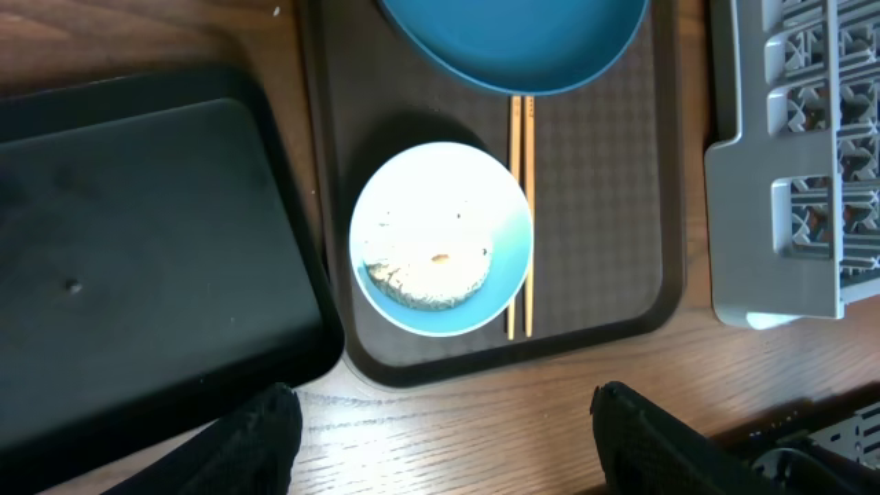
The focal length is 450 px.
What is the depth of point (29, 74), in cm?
24.4
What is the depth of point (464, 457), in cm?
34.9
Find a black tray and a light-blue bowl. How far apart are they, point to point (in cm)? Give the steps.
Black tray: pixel (169, 311), depth ≈ 27.2 cm
Light-blue bowl: pixel (442, 171), depth ≈ 29.2 cm
Gap across the image ≈ 19.0 cm
Depth gap = 29.2 − 27.2 = 2.0 cm
Total distance = √(gap across the image² + depth gap²) = √(19.0² + 2.0²) = 19.1 cm
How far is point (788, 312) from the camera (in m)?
0.360
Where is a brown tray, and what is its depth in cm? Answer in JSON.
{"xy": [392, 105], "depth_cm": 30.9}
